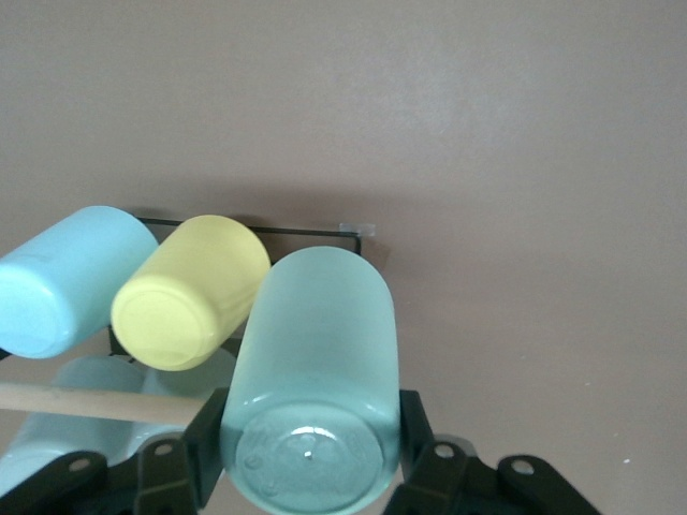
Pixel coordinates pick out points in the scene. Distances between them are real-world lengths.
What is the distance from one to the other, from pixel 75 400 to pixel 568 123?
0.385m

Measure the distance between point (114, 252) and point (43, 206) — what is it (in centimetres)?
18.4

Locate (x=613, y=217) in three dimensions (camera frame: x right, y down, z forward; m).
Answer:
(0.225, -0.035, 0.347)

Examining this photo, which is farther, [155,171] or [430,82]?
[155,171]

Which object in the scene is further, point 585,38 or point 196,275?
point 585,38

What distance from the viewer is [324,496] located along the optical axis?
0.128 m

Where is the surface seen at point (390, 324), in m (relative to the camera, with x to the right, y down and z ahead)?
(0.018, 0.027, 0.170)

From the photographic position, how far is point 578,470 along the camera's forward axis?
0.418 meters

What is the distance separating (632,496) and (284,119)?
504 millimetres

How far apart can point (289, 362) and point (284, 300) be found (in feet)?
0.118

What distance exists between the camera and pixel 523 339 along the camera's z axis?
1.249ft

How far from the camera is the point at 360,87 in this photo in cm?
32.7

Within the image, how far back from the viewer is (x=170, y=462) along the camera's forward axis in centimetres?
10.8

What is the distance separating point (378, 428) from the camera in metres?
0.122

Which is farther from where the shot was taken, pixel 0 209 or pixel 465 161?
pixel 0 209

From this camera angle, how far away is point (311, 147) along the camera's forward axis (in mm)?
341

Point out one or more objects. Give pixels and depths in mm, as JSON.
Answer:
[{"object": "tumbler", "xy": [312, 354], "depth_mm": 131}, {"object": "yellow cup", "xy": [188, 290], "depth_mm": 207}]

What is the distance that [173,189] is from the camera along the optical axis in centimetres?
35.5
